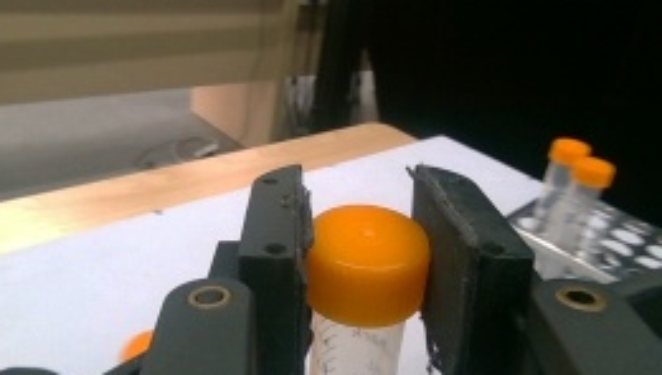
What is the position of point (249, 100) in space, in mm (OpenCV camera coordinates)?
(-296, -316, 1997)

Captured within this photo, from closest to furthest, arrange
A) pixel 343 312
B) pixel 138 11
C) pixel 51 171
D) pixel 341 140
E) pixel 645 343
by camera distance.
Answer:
1. pixel 645 343
2. pixel 343 312
3. pixel 341 140
4. pixel 138 11
5. pixel 51 171

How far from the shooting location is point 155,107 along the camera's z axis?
7.987ft

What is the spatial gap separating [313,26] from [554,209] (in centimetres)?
166.1

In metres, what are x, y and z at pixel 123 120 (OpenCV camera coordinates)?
(-0.870, -0.281, 2.267)

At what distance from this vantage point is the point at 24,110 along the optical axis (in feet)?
7.211

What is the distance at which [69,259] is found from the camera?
0.369m

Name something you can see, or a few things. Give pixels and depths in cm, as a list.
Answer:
- orange-capped tube (361,320): 8.6 cm

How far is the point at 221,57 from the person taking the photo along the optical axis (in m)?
1.754

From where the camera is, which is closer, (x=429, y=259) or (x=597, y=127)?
(x=429, y=259)

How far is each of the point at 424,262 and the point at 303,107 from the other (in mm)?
1937

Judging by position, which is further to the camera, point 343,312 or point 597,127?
point 597,127

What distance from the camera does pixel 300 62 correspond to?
6.384 ft

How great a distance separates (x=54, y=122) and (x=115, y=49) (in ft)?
2.574

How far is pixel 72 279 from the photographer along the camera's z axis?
0.352m

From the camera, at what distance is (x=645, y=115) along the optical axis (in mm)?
1085

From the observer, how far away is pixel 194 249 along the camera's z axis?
0.407m

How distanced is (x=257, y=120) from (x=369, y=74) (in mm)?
509
